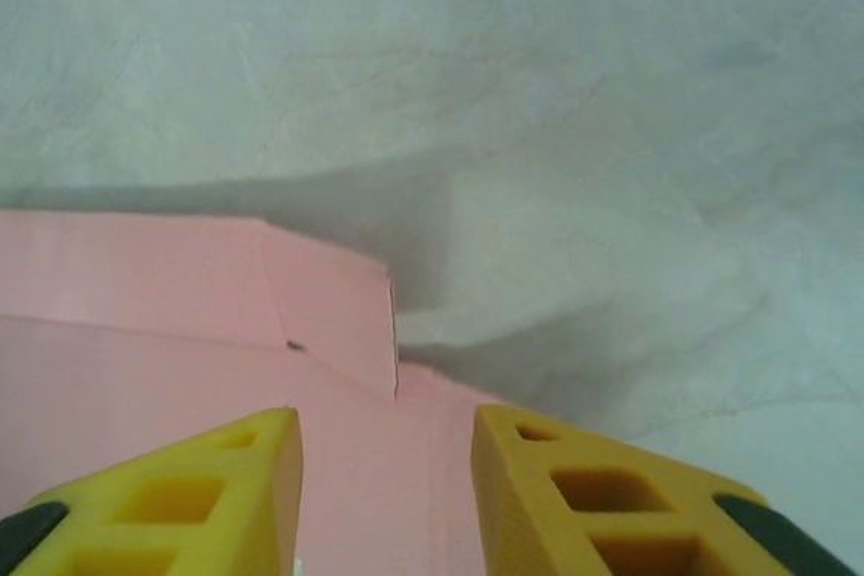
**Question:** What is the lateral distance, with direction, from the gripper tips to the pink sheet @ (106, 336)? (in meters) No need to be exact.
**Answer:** left 0.09 m

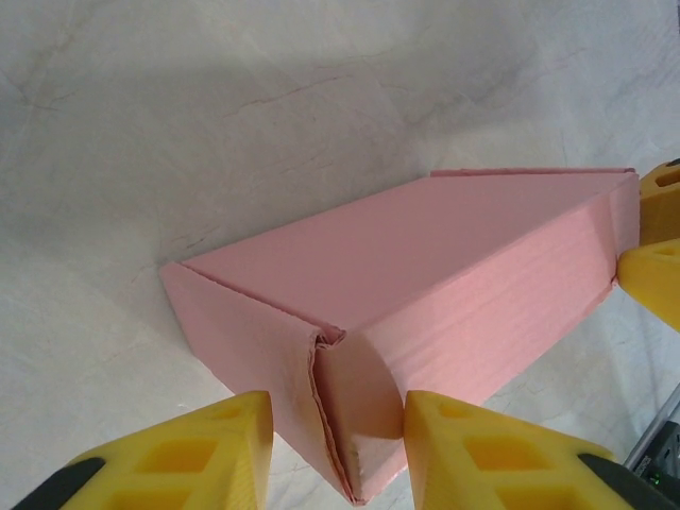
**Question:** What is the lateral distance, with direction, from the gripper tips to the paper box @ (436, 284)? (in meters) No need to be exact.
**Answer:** right 0.02 m

